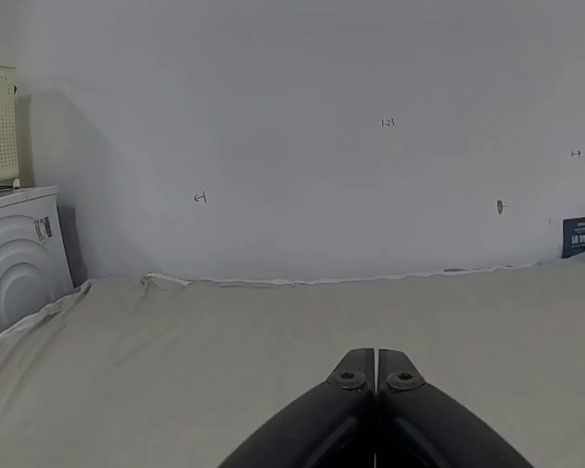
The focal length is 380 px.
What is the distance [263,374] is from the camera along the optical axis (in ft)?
2.255

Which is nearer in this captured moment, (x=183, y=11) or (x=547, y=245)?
(x=547, y=245)

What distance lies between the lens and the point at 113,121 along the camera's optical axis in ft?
4.362

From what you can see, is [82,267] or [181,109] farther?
[82,267]

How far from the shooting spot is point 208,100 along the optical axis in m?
1.212

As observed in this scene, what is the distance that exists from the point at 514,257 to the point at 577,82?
612 millimetres

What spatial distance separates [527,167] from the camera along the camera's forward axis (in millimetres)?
1009

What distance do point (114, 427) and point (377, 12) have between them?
3.989ft

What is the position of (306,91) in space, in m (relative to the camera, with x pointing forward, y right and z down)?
(1.124, 0.032, -0.436)

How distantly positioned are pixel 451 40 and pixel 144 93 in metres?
1.059

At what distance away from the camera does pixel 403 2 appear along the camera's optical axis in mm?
979

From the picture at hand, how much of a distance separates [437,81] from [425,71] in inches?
1.78

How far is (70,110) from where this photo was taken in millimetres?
1381

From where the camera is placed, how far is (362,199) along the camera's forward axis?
45.73 inches

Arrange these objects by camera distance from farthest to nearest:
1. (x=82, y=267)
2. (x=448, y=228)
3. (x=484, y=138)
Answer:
1. (x=82, y=267)
2. (x=448, y=228)
3. (x=484, y=138)

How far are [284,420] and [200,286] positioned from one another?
45.32 inches

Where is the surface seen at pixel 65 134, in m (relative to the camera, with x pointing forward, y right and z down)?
(1.413, -0.964, -0.367)

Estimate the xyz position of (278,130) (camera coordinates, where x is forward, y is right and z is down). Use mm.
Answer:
(1176, -51, -322)

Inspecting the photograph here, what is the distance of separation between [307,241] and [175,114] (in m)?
0.624

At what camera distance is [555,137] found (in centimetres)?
96.1

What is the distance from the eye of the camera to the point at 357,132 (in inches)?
43.96

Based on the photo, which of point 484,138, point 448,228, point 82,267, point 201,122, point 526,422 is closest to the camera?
point 526,422
